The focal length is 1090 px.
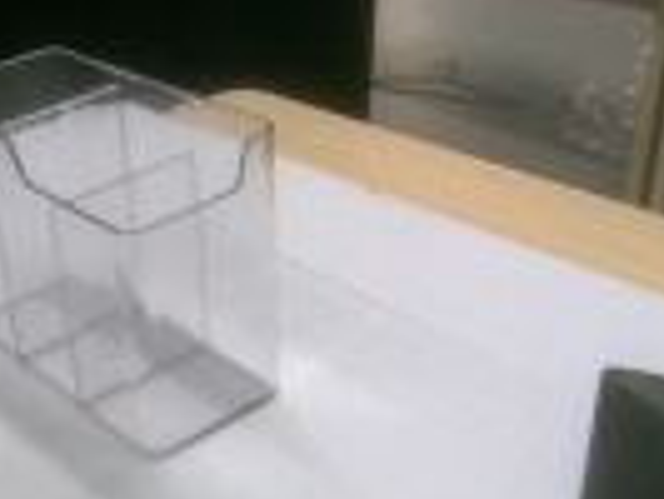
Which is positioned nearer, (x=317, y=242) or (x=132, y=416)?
(x=132, y=416)

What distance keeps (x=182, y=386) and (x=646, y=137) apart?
1.705 m

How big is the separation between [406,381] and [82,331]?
0.118 m

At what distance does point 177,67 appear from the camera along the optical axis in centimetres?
126.4

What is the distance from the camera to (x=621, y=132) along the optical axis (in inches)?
92.44

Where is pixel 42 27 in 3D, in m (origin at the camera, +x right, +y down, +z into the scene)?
(-0.293, -0.226, 1.087)

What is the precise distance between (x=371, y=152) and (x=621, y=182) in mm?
1617

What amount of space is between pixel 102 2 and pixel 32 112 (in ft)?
2.605

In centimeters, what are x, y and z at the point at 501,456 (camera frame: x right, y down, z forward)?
(5.3, 6.7, 36.3)

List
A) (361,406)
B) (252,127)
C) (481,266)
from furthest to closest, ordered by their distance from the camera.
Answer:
(481,266)
(361,406)
(252,127)

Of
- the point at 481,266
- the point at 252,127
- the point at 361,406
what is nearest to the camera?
the point at 252,127

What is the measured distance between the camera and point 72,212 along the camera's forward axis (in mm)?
326

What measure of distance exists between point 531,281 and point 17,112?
212 mm

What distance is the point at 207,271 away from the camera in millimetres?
338

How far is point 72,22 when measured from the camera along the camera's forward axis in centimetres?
111.6

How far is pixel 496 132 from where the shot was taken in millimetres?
2390

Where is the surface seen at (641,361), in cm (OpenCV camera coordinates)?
(10.5, 4.1, 41.0)

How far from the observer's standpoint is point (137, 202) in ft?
1.186

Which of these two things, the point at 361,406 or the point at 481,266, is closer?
the point at 361,406

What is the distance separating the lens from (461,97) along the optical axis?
257.4cm

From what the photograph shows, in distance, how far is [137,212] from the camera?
1.184ft

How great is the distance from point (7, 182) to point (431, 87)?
7.703 ft
